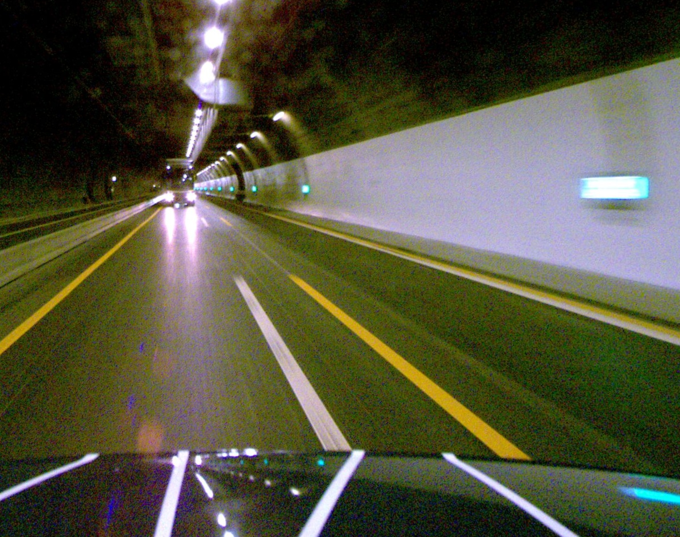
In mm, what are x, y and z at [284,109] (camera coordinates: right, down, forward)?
(-2596, -7479, 24150)

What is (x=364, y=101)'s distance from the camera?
16.5 metres

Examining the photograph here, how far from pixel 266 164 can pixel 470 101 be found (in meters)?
28.8

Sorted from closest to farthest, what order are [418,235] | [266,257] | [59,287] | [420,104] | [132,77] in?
[59,287] < [266,257] < [420,104] < [418,235] < [132,77]

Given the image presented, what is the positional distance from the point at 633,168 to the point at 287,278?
17.2 feet

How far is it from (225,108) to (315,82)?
6138 mm

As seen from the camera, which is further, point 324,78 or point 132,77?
point 132,77

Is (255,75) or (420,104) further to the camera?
(255,75)

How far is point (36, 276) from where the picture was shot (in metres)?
8.87

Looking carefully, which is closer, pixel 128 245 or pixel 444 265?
pixel 444 265

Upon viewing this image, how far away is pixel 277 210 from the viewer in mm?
29534

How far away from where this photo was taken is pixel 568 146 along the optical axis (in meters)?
9.96

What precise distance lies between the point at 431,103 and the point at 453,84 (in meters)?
1.26

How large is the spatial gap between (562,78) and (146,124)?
150 feet

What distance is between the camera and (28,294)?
735cm

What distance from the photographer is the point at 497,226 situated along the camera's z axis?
39.4 ft

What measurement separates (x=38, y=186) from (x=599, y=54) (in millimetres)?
33166

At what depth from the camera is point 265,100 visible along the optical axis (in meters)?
25.3

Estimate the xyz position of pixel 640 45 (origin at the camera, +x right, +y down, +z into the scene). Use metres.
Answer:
(3.77, -3.00, 7.93)

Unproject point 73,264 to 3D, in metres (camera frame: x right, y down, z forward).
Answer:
(-5.82, 0.02, 10.45)

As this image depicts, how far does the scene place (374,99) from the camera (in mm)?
15819

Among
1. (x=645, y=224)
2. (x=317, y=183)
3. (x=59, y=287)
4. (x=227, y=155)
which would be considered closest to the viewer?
(x=59, y=287)

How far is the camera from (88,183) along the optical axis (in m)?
49.7
